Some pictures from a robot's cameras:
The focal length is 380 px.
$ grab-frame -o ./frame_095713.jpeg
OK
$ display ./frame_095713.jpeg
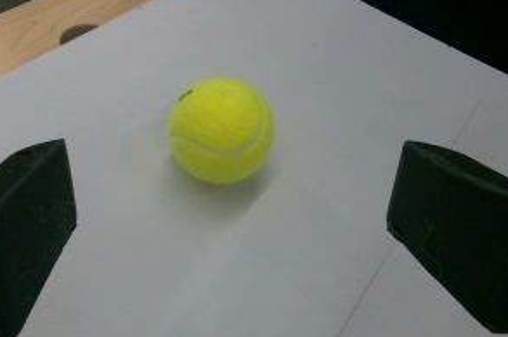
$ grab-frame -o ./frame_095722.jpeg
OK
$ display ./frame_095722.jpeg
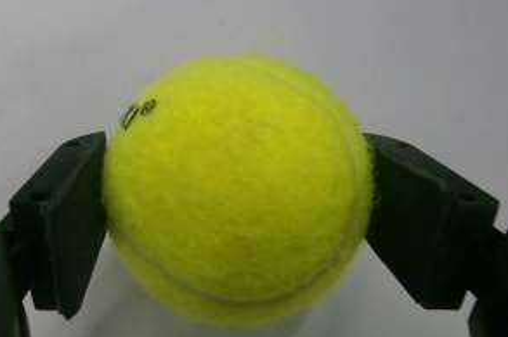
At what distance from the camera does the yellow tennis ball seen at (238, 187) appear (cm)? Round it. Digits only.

8

